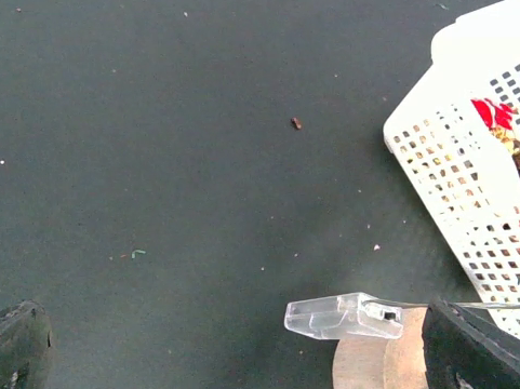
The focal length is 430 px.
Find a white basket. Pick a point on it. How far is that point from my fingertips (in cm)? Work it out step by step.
Where the fingertips would meet: pixel (239, 324), depth ≈ 9.6 cm
White basket: pixel (512, 51), depth ≈ 45.4 cm
Ahead = object depth − fingertip depth = 45.4 − 9.6 = 35.8 cm
Right of the fingertips ≈ 29.7 cm
Down from the fingertips ≈ -17.0 cm
Distance = √(ahead² + right² + down²) = √(35.8² + 29.7² + (-17.0)²) = 49.5 cm
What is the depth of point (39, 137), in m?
0.260
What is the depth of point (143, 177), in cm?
28.1
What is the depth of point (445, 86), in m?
0.293
